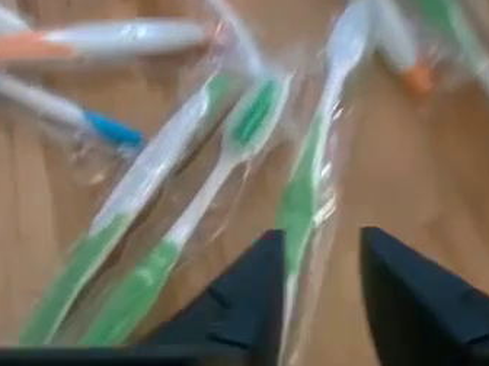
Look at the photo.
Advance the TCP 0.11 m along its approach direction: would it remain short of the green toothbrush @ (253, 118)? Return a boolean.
False
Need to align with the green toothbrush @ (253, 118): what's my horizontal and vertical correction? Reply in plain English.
To face the green toothbrush @ (253, 118) head-on, the hand should translate 0.020 m to the left and 0.018 m up.
